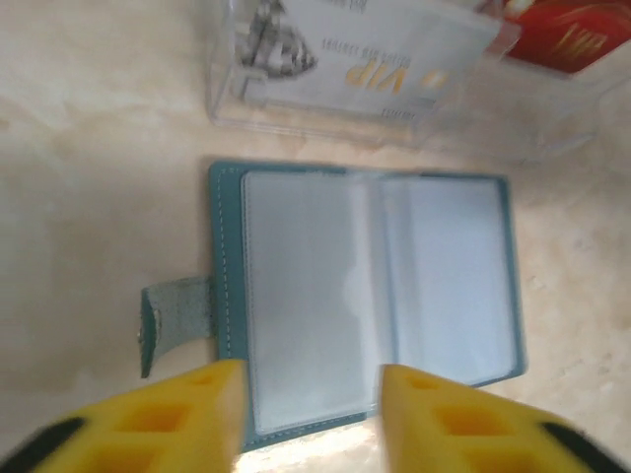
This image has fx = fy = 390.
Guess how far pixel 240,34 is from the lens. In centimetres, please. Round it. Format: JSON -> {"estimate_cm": 13}
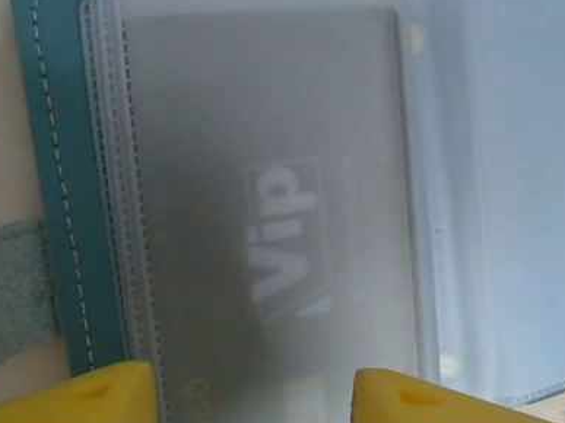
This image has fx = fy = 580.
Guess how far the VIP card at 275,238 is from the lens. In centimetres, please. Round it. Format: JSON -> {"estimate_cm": 11}
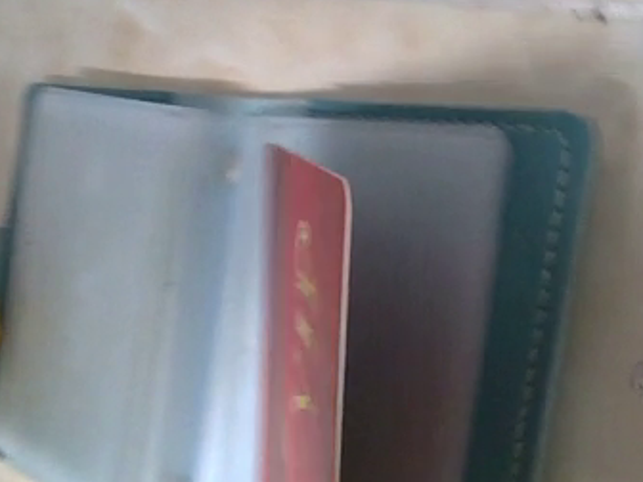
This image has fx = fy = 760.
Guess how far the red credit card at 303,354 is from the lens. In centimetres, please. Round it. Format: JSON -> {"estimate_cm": 11}
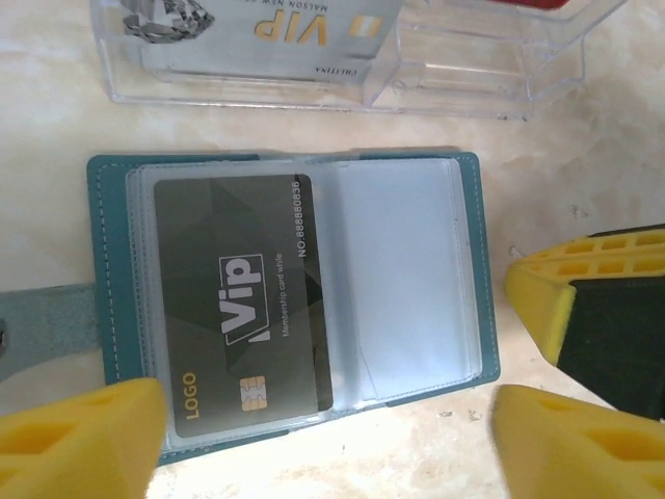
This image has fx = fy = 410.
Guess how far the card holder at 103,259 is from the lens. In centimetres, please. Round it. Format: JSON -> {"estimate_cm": 13}
